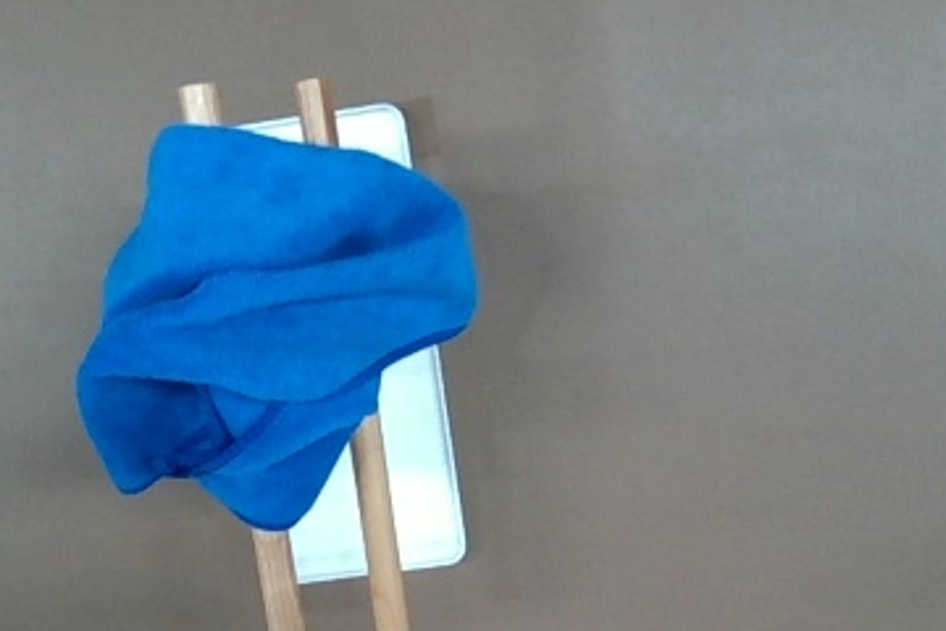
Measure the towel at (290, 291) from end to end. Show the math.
True size ≈ 14.6 cm
Endpoints: (229, 506), (332, 147)
Size in the image = sqrt((332 - 229)^2 + (506 - 147)^2) = 373 px
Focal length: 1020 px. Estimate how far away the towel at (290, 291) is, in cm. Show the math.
Distance from the camera = focal length * true size / size in the image = 1020 * 14.6 / 373 = 39.9 cm
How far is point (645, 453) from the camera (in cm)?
53.4
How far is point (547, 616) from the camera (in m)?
0.550
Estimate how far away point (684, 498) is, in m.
0.537
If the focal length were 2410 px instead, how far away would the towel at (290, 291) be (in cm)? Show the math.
Distance from the camera = focal length * true size / size in the image = 2410 * 14.6 / 373 = 94.3 cm
